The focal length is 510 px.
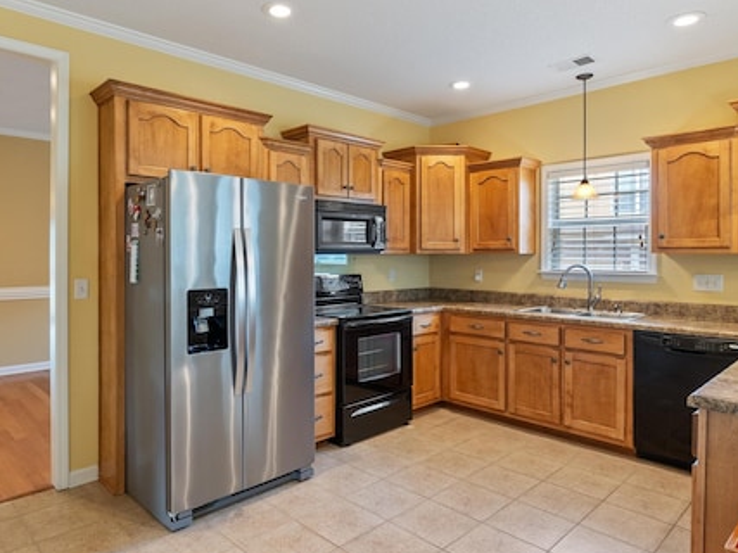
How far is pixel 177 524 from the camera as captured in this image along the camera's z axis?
254 cm

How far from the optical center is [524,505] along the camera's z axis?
9.32 feet

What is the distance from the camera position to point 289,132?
3.92m

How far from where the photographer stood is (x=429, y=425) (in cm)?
408

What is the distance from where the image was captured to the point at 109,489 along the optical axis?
292 centimetres

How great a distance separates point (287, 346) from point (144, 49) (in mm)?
2127

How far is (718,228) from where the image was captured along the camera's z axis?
11.0ft

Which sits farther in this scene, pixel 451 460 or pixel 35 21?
pixel 451 460

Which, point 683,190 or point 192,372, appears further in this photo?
point 683,190

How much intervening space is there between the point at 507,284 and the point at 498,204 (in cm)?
75

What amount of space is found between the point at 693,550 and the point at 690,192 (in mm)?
2526

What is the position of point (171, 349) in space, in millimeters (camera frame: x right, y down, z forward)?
(-982, 362, 2502)

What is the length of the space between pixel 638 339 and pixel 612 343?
0.16 m

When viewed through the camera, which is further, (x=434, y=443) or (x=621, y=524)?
(x=434, y=443)

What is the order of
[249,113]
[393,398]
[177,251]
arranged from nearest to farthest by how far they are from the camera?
1. [177,251]
2. [249,113]
3. [393,398]

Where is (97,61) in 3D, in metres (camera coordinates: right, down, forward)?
(-1.66, -1.31, 2.98)

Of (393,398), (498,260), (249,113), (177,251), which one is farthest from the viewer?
(498,260)

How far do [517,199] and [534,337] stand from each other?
121 cm

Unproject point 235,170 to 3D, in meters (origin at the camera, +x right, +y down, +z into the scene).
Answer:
(-0.88, -0.70, 3.28)

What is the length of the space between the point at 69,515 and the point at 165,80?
264cm

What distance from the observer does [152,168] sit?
9.51 feet

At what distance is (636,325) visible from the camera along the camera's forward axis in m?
3.40

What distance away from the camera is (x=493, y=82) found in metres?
4.09
